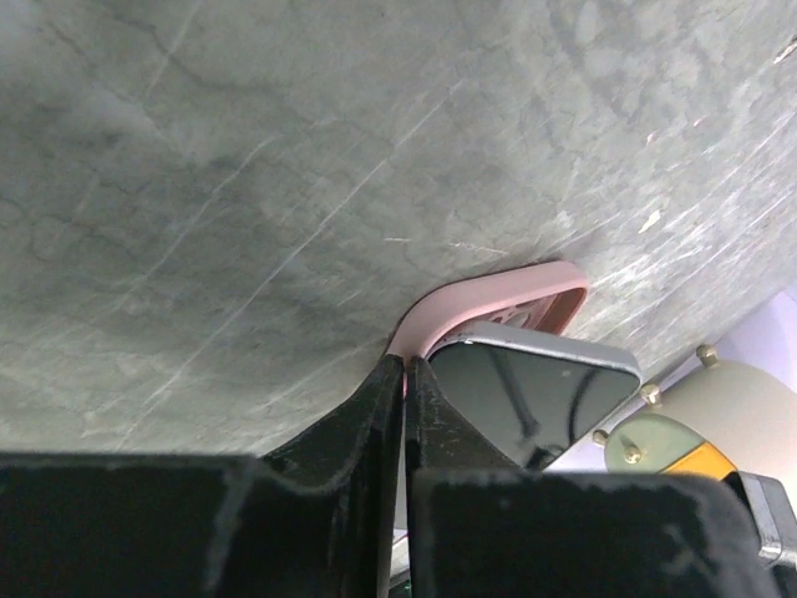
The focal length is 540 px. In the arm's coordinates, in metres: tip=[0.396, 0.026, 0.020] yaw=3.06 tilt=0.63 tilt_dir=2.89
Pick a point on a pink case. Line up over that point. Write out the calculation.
Pink case: at (528, 298)
Going straight down, the gripper lands at: (385, 339)
Error right in the image ≈ 0.044 m
Error up in the image ≈ -0.001 m
Image right, in the arm's axes = (cos(yaw), sin(yaw)) = (cos(3.06), sin(3.06)) = (-0.997, 0.082)
Image up, in the arm's axes = (-sin(yaw), cos(yaw)) = (-0.082, -0.997)
Move = error right × image right + error up × image up = 0.044 × (-0.997, 0.082) + (-0.001) × (-0.082, -0.997) = (-0.044, 0.005) m
New position = tip + move = (0.396, 0.026) + (-0.044, 0.005) = (0.352, 0.031) m
Length of the move = √((-0.044)² + 0.005²) = 0.044 m
Lined up before moving (within 0.02 m)? 0.044 ≥ 0.02, so no
